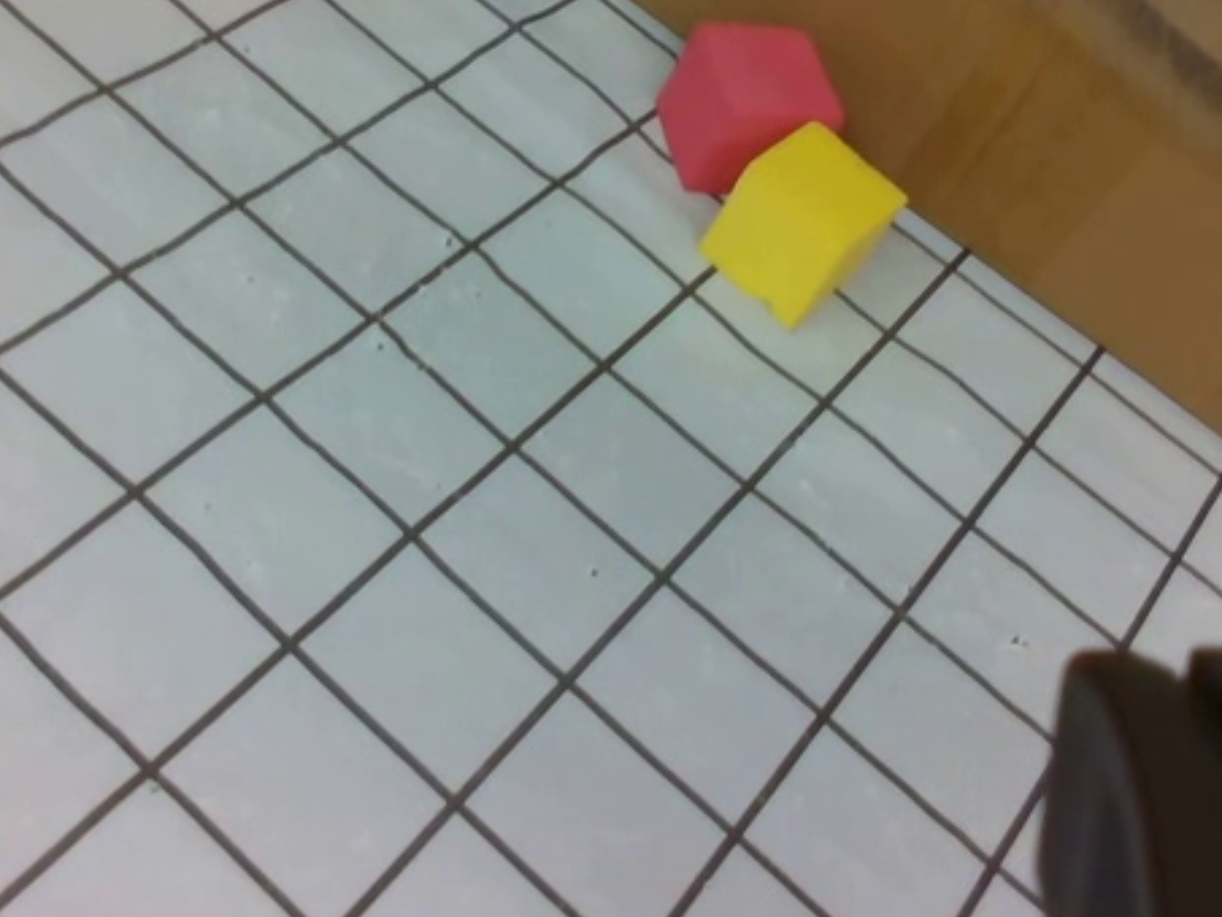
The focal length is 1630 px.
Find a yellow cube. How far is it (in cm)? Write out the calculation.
Location: (807, 215)
Edges: (744, 287), (856, 155)
Apparent span = sqrt((856 - 744)**2 + (287 - 155)**2) = 173 px
True span ~ 4.6 cm
Distance from the camera = focal length * true span / apparent span = 1630 * 4.6 / 173 = 43.3 cm
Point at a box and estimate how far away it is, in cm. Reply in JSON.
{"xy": [1107, 44], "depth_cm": 41.9}
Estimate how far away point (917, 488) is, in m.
0.426
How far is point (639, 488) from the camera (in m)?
0.397
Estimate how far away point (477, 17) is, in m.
0.486
